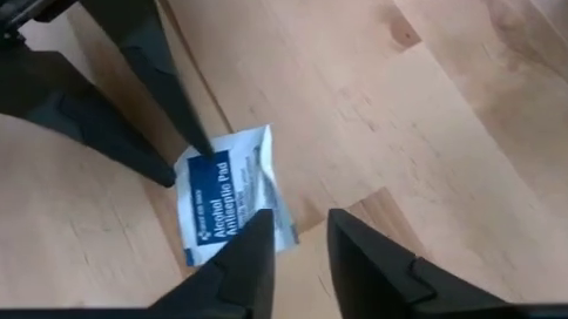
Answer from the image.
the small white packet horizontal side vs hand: Left.
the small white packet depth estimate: 16 cm.
